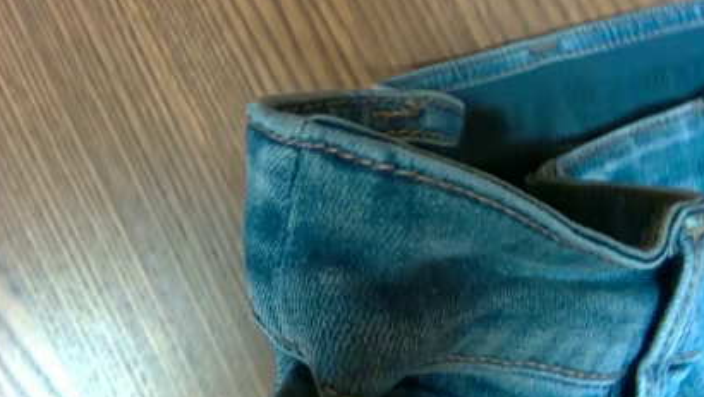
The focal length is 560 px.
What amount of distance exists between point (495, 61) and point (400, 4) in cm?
4.1

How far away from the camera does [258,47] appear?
208 millimetres

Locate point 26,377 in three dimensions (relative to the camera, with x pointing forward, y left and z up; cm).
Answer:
(21.8, 13.0, -7.1)

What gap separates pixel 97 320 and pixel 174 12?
0.402 feet

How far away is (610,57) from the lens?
0.205 meters

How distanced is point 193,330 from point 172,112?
85 millimetres

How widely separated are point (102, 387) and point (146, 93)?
117 mm

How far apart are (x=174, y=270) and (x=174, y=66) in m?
0.078

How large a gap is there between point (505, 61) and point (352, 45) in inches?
2.22

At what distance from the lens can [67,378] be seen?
8.59 inches

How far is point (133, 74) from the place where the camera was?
8.21 inches

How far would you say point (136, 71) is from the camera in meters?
0.209

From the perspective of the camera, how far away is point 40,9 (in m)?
0.207

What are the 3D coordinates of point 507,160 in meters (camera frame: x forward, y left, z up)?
(0.206, -0.057, 0.014)

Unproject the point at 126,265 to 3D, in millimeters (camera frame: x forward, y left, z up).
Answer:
(215, 88, -26)

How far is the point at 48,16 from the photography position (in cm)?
20.7

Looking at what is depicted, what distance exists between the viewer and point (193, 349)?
0.217 meters

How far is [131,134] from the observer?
210mm
